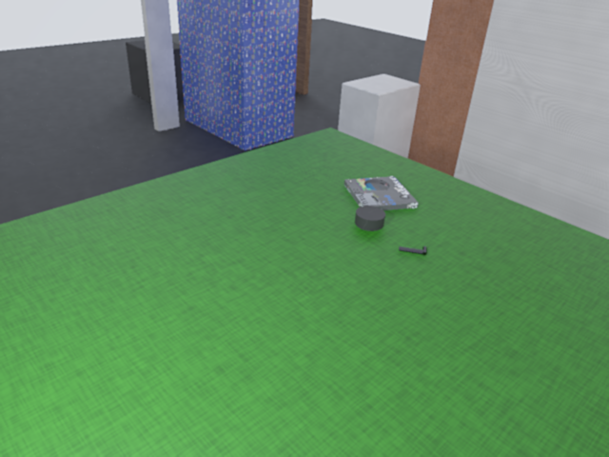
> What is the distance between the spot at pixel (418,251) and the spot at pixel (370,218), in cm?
approximately 9 cm
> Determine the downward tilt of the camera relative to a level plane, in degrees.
approximately 31 degrees
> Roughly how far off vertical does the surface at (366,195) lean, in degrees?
approximately 89 degrees
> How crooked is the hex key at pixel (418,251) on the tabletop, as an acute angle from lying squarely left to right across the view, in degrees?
approximately 12 degrees
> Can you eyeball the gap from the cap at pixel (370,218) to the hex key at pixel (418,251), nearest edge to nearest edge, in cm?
approximately 5 cm
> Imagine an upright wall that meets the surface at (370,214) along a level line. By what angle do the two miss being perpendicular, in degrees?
approximately 1 degree
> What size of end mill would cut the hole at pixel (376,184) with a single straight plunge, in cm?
approximately 5 cm
